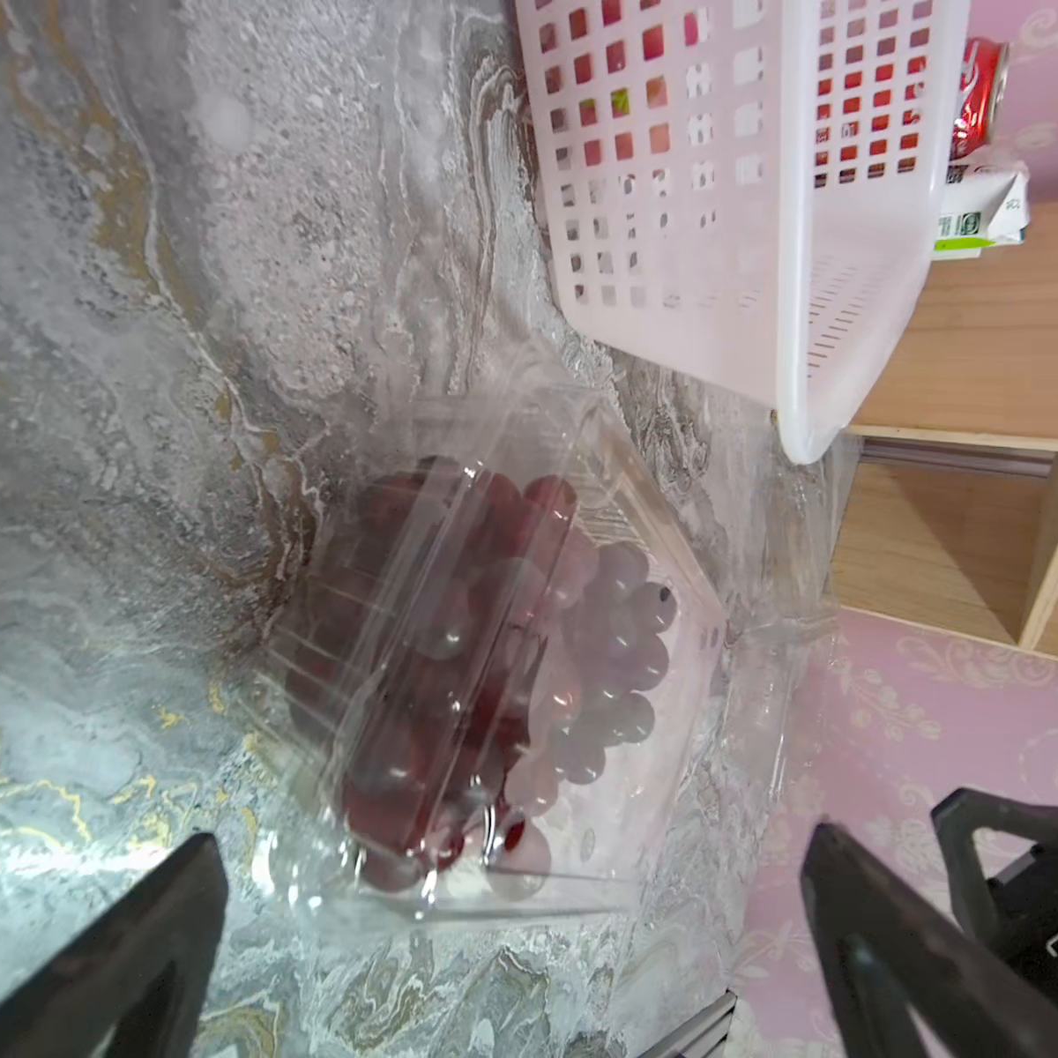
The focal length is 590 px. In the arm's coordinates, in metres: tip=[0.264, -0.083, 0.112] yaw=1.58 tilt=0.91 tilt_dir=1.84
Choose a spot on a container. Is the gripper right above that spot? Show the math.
Container: at (480, 677)
Spot straight below the gripper: (215, 659)
Error right in the image ~ 0.032 m
Error up in the image ~ 0.004 m
Image right, in the arm's axes = (cos(yaw), sin(yaw)) = (cos(1.58), sin(1.58)) = (-0.009, 1.000)
Image up, in the arm's axes = (-sin(yaw), cos(yaw)) = (-1.000, -0.009)
Move = error right * image right + error up * image up = 0.032 * (-0.009, 1.000) + 0.004 * (-1.000, -0.009) = (-0.004, 0.032) m
Target = tip + move = (0.264, -0.083) + (-0.004, 0.032) = (0.260, -0.051) m
Distance to move = sqrt((-0.004)**2 + 0.032**2) = 0.032 m
Lined up (within 0.02 m)? 0.032 >= 0.02, so no
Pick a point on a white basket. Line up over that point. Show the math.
White basket: at (709, 108)
Spot straight below the gripper: (215, 659)
Error right in the image ~ 0.104 m
Error up in the image ~ 0.130 m
Image right, in the arm's axes = (cos(yaw), sin(yaw)) = (cos(1.58), sin(1.58)) = (-0.009, 1.000)
Image up, in the arm's axes = (-sin(yaw), cos(yaw)) = (-1.000, -0.009)
Move = error right * image right + error up * image up = 0.104 * (-0.009, 1.000) + 0.130 * (-1.000, -0.009) = (-0.131, 0.103) m
Target = tip + move = (0.264, -0.083) + (-0.131, 0.103) = (0.133, 0.020) m
Distance to move = sqrt((-0.131)**2 + 0.103**2) = 0.167 m
Already lined up (within 0.02 m)? 0.167 >= 0.02, so no
